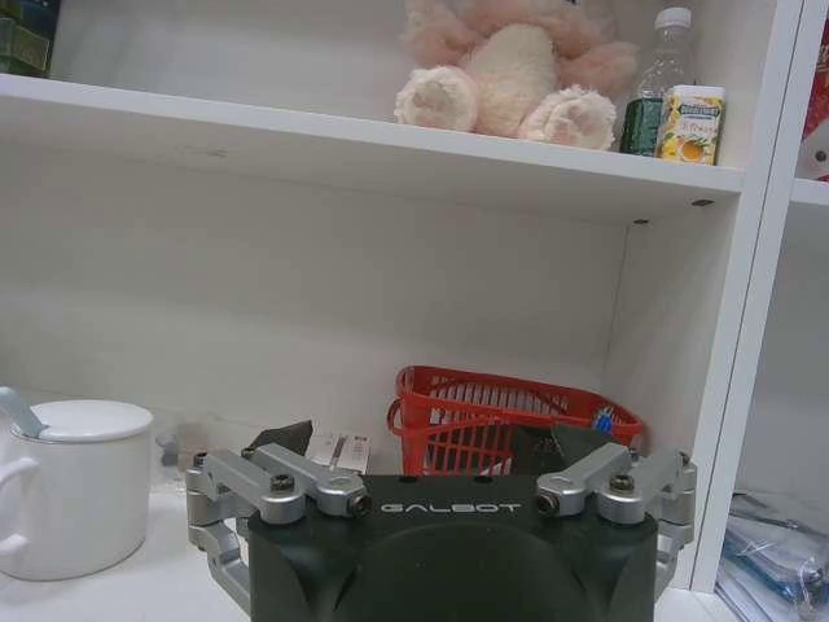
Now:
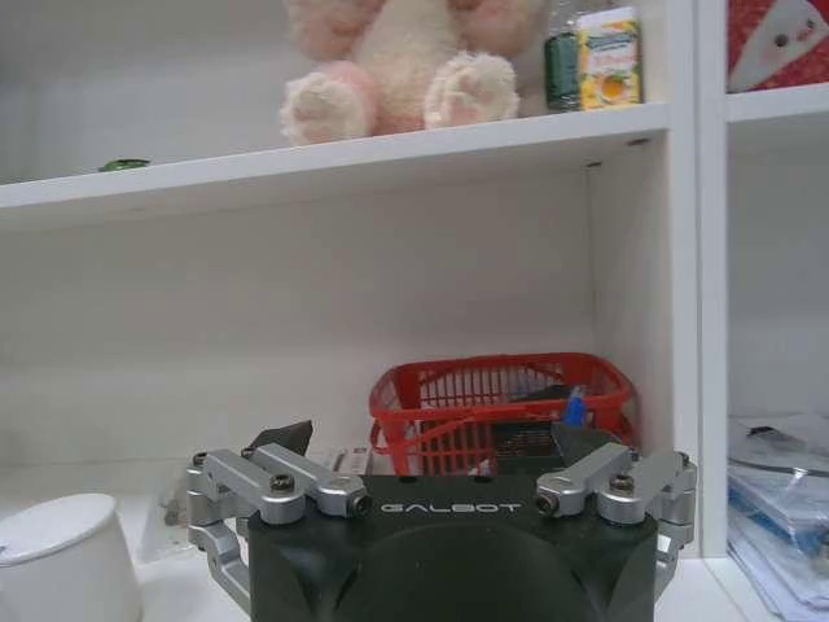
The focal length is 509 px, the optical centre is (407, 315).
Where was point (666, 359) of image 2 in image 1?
[694, 397]
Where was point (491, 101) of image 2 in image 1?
[591, 134]
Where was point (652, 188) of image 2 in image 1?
[708, 244]
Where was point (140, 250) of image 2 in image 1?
[190, 197]
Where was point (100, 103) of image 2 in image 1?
[193, 51]
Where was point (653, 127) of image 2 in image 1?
[728, 189]
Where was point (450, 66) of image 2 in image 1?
[561, 95]
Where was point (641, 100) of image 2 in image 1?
[713, 167]
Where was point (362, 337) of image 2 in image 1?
[385, 331]
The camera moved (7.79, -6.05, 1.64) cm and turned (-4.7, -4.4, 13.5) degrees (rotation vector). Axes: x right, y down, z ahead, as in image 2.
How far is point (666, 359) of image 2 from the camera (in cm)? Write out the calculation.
Match in image 1: (694, 397)
Lens distortion: small
Corrected for the turn = (694, 397) rotated by (4.7, 4.4, -13.5) degrees = (753, 281)
Disparity in x = 753 - 666 = 87 px
Pixels from centre = 753 - 407 = 346 px
Depth = (focal length * move right - pixels from centre * move ahead) / disparity = (509 * 7.79 - 346 * 1.64) / 87 = (3965.11 - 567.44) / 87 = 3397.67 / 87 = 39.1 cm
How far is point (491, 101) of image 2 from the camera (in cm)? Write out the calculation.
Match in image 1: (591, 134)
Lens distortion: small
Corrected for the turn = (591, 134) rotated by (4.7, 4.4, -13.5) degrees = (588, 34)
Disparity in x = 588 - 491 = 97 px
Pixels from centre = 588 - 407 = 181 px
Depth = (focal length * move right - pixels from centre * move ahead) / disparity = (509 * 7.79 - 181 * 1.64) / 97 = (3965.11 - 296.84) / 97 = 3668.27 / 97 = 37.8 cm
